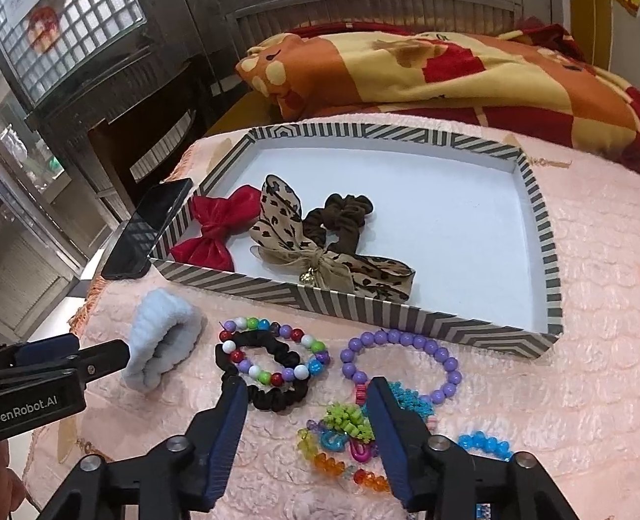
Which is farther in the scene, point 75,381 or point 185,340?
point 185,340

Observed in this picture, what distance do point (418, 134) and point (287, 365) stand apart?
27.2cm

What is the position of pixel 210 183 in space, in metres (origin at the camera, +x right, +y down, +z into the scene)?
(-0.117, -0.086, 0.310)

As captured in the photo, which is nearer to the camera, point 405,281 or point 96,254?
point 405,281

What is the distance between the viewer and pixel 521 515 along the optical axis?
3.8 centimetres

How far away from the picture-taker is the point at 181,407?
0.610ft

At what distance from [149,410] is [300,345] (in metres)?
0.13

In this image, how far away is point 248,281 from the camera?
0.21m

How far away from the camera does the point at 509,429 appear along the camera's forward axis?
0.14 metres

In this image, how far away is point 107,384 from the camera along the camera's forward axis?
0.21 meters

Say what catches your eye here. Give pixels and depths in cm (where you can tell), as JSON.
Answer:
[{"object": "patterned blanket", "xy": [447, 75], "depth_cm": 31.2}, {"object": "striped box tray", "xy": [397, 314], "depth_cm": 17.9}, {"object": "purple bead bracelet", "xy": [403, 357]}, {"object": "black phone", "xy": [146, 233], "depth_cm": 31.4}, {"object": "black scrunchie", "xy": [274, 392], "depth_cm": 17.8}, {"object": "leopard bow", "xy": [293, 238], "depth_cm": 23.3}]

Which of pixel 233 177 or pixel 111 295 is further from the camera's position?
pixel 233 177

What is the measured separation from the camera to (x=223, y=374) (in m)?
0.19

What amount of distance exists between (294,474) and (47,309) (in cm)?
224.7

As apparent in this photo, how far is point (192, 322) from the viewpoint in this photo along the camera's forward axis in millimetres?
209

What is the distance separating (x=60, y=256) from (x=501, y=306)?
7.228ft

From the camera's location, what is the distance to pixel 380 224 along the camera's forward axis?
26.3 centimetres

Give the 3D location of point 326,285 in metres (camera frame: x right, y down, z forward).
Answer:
(0.005, 0.018, 0.218)
